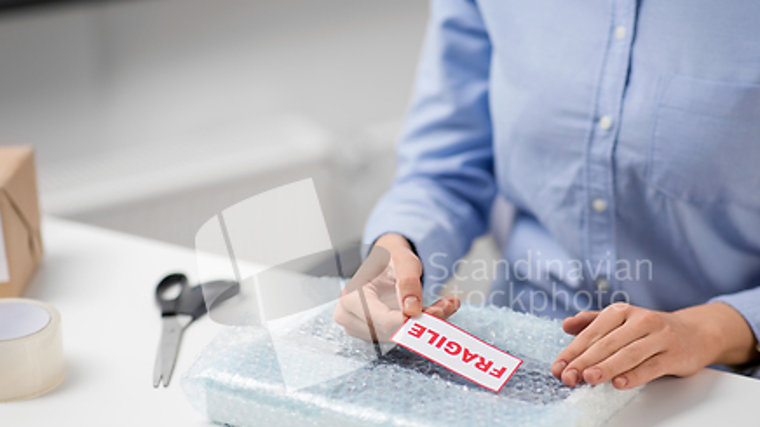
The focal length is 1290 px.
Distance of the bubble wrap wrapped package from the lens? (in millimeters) 939
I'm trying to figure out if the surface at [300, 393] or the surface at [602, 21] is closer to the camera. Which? surface at [300, 393]
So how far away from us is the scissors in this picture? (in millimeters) 1141
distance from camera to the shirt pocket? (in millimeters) 1153
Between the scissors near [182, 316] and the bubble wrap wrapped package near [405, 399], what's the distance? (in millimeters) 289
